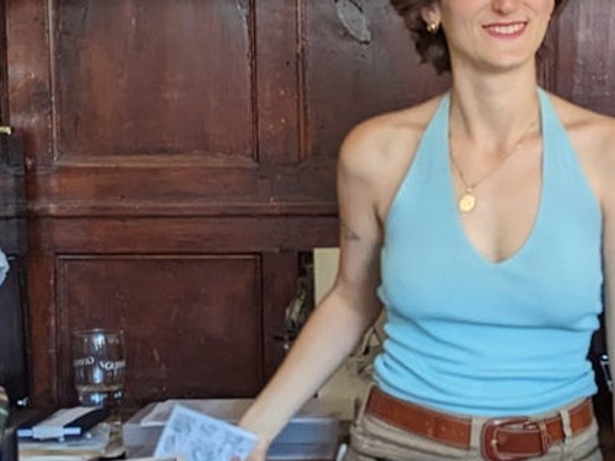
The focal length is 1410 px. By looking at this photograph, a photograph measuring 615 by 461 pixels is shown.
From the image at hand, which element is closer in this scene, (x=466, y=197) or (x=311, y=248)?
(x=466, y=197)

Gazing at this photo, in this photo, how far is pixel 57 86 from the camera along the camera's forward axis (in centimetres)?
306

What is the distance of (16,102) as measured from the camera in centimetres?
305

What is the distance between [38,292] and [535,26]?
1480 millimetres

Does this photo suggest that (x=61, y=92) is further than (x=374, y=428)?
Yes

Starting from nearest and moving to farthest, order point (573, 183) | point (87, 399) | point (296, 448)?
1. point (573, 183)
2. point (296, 448)
3. point (87, 399)

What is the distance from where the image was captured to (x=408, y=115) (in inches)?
83.9

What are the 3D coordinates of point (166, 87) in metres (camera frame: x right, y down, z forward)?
(-0.30, -0.30, 3.05)

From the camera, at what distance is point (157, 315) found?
3077mm

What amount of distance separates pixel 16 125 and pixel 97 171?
20 cm

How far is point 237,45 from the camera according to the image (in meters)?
3.04

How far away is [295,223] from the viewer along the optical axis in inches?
119

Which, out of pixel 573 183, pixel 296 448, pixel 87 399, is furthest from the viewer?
pixel 87 399

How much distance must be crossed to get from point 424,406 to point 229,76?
123 cm

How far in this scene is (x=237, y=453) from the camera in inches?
69.0

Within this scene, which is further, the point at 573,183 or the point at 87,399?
the point at 87,399

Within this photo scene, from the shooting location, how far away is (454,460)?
1968 mm

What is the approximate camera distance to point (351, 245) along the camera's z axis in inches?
84.4

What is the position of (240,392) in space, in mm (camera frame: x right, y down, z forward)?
(-147, 355, 3076)

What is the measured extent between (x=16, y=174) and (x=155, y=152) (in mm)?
294

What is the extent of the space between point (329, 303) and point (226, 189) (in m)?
0.95

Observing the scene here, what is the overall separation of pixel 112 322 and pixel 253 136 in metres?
0.51

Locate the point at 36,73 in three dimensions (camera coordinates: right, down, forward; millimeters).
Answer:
(-571, -331, 3053)
